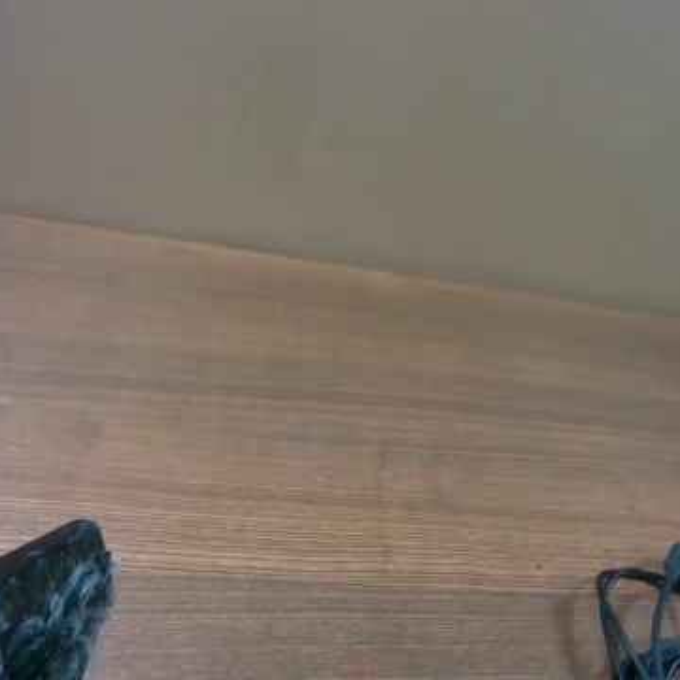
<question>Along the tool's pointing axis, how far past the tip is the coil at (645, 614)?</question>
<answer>6 in.</answer>
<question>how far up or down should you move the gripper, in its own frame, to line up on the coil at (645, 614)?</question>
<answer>Down by 8 in.</answer>
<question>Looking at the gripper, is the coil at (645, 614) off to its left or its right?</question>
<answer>Right.</answer>
